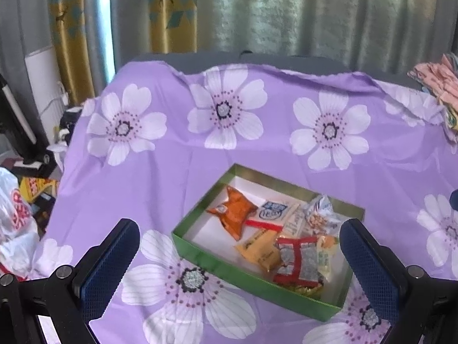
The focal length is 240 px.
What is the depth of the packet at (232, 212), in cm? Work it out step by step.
Physical size ≈ 6.4 cm
Edges: (222, 225), (245, 197)
Apparent size = √((245 - 222)² + (225 - 197)²) = 36 px
Depth = focal length × physical size / apparent size = 240 × 6.4 / 36 = 42.7 cm
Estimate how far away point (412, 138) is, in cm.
56.6
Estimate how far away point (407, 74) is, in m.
0.736
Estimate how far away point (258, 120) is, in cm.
63.9
